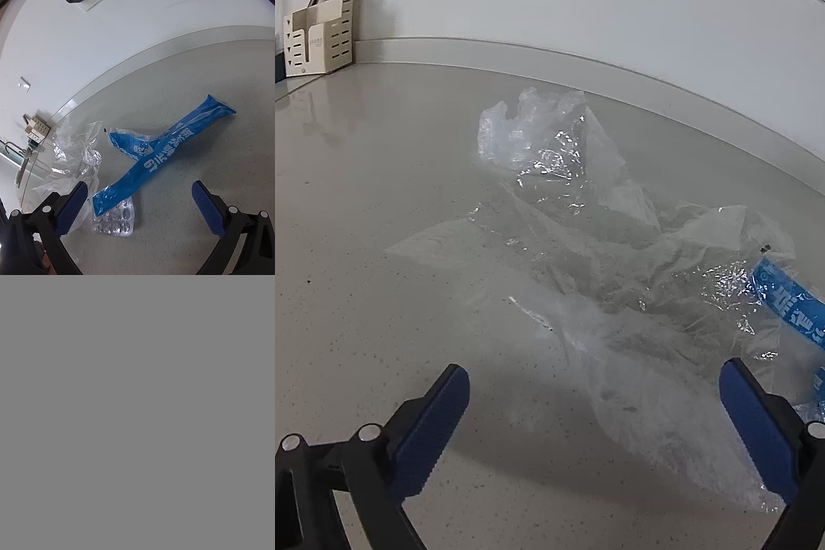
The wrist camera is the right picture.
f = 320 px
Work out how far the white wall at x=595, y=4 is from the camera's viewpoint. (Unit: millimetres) 332
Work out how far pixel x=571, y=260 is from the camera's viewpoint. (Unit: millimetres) 191
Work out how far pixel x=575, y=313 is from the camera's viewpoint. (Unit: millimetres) 167
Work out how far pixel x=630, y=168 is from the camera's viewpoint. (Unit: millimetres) 279
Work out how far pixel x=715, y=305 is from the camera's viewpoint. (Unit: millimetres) 173
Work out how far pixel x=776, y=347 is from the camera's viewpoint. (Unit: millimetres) 162
